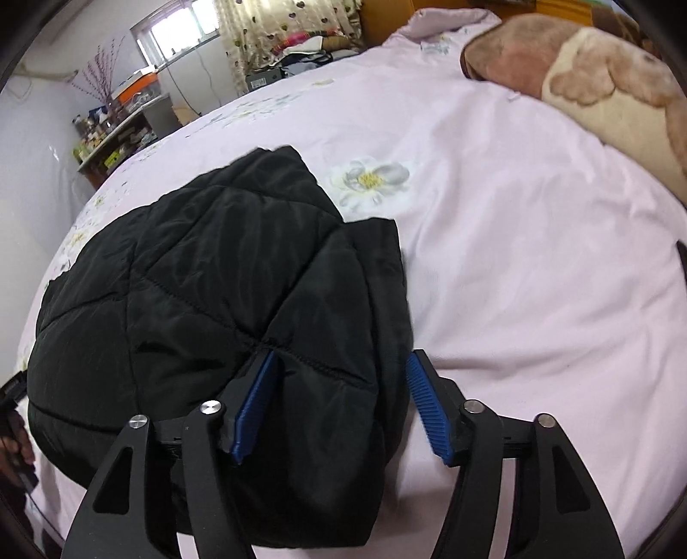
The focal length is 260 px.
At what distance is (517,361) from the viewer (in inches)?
5.07

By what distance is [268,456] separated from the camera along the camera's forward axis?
9.1 centimetres

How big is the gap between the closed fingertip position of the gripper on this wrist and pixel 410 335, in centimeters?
4.2

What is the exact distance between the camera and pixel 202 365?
0.109 meters

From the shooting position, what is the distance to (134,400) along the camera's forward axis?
0.323 ft

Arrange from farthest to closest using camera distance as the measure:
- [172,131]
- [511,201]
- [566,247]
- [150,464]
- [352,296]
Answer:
[172,131], [511,201], [566,247], [352,296], [150,464]

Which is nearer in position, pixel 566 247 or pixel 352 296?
pixel 352 296

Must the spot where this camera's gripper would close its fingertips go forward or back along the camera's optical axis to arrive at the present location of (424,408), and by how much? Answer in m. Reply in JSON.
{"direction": "back", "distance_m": 0.043}

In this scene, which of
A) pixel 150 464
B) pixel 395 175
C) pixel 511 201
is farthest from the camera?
pixel 395 175

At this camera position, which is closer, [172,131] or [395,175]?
[395,175]

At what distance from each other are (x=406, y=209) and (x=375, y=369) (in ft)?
0.494

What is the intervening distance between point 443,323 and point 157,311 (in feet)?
0.538

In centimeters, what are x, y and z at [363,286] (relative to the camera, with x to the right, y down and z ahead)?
(1.1, -0.2, 13.0)

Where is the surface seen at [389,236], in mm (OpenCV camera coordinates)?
(31, -35, 168)

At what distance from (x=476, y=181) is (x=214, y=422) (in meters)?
0.263

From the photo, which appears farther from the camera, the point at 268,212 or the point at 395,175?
the point at 395,175

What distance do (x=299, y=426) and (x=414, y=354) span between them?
2.26 inches

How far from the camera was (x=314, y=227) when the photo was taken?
14.2 centimetres

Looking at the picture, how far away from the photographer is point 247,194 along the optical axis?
15.4cm

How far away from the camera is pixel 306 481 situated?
8.8 cm

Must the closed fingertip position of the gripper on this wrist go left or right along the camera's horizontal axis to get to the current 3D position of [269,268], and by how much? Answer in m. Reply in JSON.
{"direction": "left", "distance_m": 0.037}

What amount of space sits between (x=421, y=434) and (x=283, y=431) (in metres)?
0.075

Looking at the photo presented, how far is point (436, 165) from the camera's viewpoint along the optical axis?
23.6 cm

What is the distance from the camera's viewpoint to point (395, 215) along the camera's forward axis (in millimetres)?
215

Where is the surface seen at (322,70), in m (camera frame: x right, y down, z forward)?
(-0.068, -0.792, 0.713)

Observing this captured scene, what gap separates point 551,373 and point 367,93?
0.546m

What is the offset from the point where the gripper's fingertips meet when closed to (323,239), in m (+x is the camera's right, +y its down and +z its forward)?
(-0.011, -0.063, 0.012)
